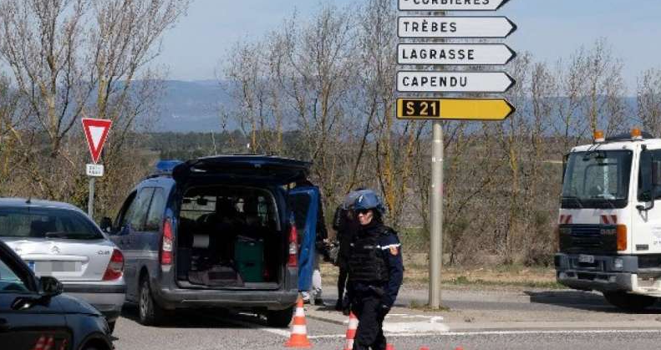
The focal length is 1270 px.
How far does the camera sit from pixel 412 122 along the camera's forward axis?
3942cm

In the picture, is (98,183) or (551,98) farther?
(551,98)

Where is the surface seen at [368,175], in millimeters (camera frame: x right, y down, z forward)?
(1198, 27, 40487)

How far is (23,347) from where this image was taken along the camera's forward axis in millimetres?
8045

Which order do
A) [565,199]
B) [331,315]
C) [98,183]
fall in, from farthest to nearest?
[98,183] → [565,199] → [331,315]

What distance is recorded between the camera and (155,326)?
15878 mm

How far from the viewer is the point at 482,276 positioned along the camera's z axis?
99.9 feet

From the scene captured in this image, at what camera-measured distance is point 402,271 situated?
10.5 m

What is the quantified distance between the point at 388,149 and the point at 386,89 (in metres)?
1.87

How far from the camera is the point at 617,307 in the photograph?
2170 centimetres

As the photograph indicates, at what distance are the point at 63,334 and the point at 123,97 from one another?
30421 millimetres

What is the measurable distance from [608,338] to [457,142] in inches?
995

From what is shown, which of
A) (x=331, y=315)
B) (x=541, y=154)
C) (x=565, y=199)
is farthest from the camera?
(x=541, y=154)

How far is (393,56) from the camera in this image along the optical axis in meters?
40.2

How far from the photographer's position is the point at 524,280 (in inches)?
1135

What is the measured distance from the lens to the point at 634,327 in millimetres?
17480

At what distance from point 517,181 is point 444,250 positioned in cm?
497

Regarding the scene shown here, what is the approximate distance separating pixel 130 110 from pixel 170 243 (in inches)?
953

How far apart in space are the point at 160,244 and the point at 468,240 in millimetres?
23544

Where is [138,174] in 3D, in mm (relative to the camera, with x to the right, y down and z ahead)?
(-6183, -28, 41022)

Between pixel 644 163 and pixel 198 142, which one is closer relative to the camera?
pixel 644 163

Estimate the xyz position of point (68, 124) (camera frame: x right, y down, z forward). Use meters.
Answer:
(-7.82, -1.52, 38.04)
